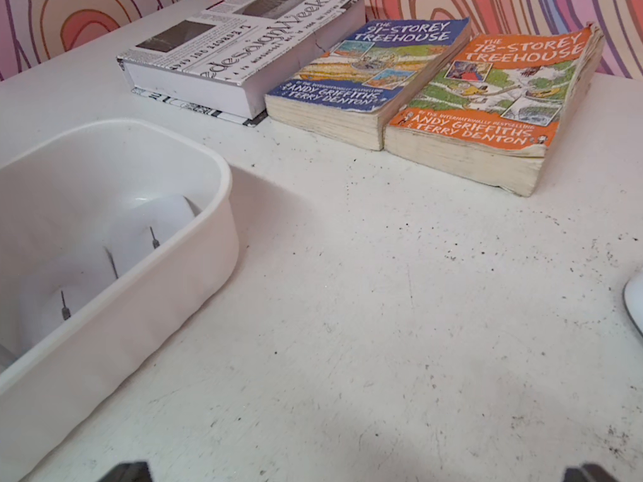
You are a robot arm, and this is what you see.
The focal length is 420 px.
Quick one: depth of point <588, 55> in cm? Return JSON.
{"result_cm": 35.2}
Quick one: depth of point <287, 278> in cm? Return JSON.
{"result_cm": 29.2}
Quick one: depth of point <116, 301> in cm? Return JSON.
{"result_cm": 22.6}
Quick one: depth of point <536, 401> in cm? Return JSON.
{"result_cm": 21.0}
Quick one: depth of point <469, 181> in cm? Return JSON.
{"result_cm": 33.2}
